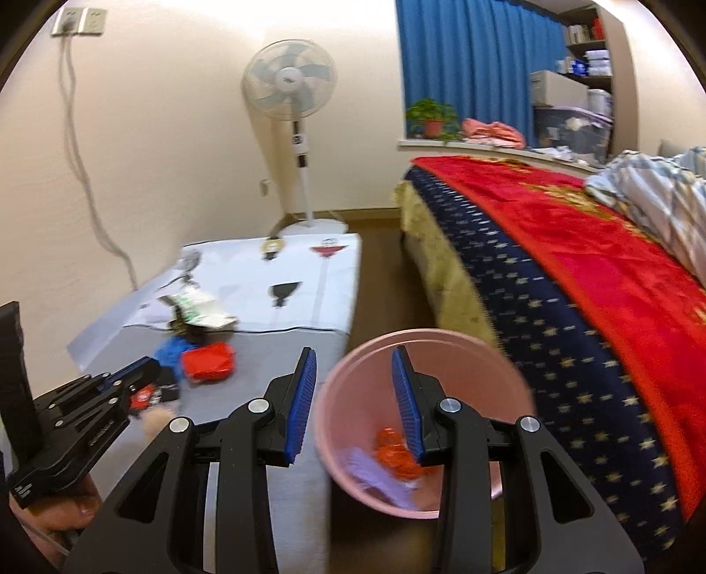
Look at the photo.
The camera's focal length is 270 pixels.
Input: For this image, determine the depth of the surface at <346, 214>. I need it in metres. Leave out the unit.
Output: 1.658
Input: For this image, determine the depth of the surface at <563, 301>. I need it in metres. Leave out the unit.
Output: 0.215
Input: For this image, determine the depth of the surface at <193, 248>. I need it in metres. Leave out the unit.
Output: 0.640
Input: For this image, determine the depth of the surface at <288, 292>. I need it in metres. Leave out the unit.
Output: 0.470
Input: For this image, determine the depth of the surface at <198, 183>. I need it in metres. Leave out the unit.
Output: 0.741
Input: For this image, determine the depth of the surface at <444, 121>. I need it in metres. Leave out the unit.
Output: 1.508
